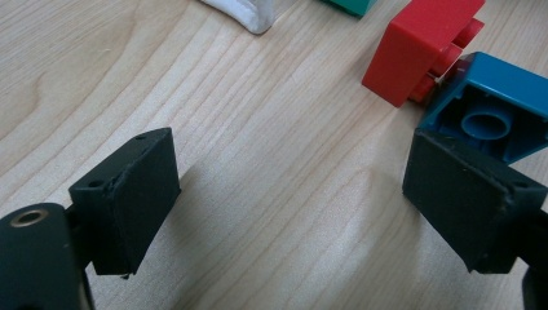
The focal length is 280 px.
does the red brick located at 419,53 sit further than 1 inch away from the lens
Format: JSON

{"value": true}

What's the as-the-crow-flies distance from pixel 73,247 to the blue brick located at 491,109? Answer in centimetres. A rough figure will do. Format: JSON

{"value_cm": 11}

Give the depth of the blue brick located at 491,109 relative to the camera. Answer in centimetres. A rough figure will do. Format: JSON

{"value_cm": 8}

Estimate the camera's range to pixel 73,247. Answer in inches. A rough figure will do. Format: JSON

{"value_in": 2}

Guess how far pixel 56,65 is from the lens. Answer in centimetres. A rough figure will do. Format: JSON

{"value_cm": 12}

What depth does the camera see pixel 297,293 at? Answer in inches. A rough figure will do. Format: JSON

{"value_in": 3}

